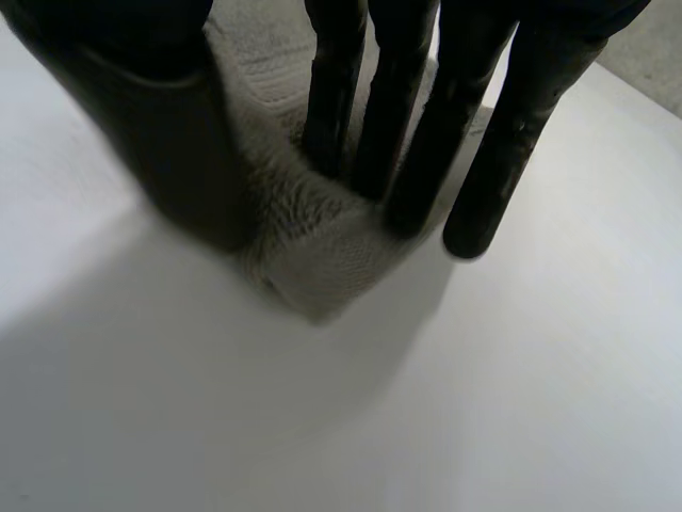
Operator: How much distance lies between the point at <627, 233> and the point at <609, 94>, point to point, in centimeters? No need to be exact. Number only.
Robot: 24
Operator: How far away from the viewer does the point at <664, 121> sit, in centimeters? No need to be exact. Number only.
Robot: 51
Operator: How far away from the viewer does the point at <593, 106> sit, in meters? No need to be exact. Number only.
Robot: 0.46
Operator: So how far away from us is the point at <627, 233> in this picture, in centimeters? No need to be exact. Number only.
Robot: 35
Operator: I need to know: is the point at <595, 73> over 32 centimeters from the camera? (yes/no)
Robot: Yes
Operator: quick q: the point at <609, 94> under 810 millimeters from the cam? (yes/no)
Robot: Yes
